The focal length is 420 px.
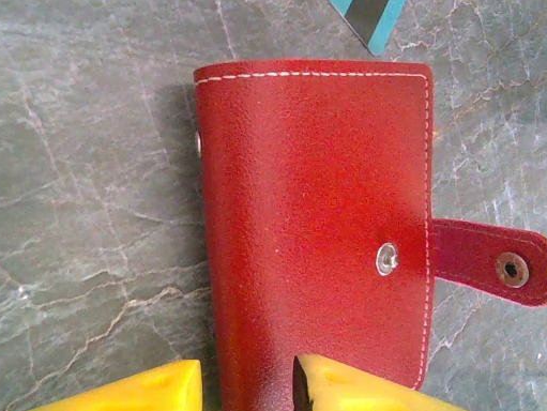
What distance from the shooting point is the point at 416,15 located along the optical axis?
0.495 ft

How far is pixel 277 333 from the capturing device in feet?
0.325

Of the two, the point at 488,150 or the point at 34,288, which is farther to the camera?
the point at 488,150

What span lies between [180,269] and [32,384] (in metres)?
0.039

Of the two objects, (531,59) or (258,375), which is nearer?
(258,375)

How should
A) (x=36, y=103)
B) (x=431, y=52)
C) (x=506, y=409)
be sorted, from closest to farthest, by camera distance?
(x=36, y=103)
(x=431, y=52)
(x=506, y=409)

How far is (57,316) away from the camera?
83mm

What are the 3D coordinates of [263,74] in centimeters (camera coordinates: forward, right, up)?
(9.0, -0.2, 2.8)

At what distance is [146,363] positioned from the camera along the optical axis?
9.6 cm

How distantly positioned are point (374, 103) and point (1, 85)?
85 mm

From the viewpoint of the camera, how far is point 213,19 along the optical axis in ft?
0.337

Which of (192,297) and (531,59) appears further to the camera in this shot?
(531,59)

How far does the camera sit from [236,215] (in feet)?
0.302

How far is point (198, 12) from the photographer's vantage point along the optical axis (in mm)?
100

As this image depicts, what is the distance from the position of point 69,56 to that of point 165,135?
0.083ft

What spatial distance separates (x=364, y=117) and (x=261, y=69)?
33mm

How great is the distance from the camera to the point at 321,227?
0.341 feet

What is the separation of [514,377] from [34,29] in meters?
0.247

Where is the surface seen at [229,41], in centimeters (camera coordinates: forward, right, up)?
(10.6, -1.1, 4.1)

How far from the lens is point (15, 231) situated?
0.078 meters

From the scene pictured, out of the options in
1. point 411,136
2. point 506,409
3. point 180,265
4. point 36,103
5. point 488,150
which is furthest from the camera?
point 506,409

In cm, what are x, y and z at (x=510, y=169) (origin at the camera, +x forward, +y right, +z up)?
(19.9, 10.7, 1.6)
